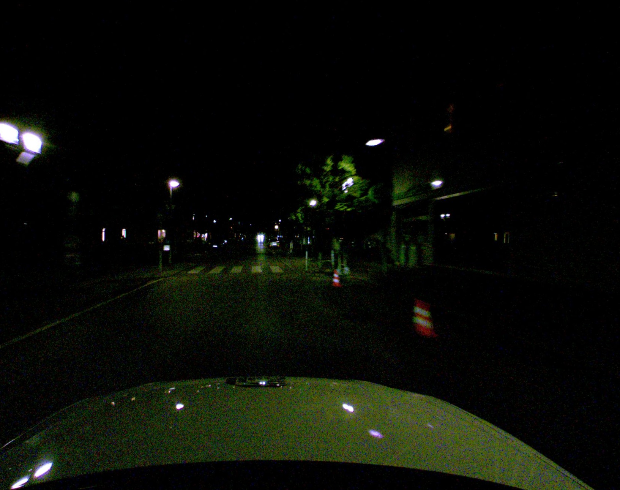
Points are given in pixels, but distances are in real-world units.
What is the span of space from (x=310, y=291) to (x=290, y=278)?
11.3 feet

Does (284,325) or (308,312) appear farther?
(308,312)

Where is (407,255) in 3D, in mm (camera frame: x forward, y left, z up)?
(20342, -5050, -536)

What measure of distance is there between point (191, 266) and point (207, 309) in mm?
12792

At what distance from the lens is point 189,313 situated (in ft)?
24.6

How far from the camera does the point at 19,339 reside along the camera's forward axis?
522 cm

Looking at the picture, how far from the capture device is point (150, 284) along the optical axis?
473 inches

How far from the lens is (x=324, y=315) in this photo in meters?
7.59

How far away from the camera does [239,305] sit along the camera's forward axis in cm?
861

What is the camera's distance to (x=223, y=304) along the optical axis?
872cm

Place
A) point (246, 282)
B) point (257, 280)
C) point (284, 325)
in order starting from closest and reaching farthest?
point (284, 325), point (246, 282), point (257, 280)

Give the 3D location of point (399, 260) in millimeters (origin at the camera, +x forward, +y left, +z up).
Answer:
(20123, -4597, -808)

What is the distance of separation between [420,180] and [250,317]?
12501 millimetres

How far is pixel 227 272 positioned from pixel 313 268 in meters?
4.21

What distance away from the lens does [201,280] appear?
13.6 m

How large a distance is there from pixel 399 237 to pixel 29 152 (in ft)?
53.2

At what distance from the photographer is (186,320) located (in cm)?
681

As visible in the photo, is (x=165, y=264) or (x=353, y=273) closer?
(x=353, y=273)

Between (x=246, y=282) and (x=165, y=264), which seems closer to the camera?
(x=246, y=282)

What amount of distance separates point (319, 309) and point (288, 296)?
179 cm

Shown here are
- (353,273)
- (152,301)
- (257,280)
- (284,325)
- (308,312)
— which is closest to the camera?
(284,325)

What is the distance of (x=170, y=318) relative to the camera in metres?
6.94

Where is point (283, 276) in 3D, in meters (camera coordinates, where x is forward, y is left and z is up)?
(15.09, 1.09, -1.27)
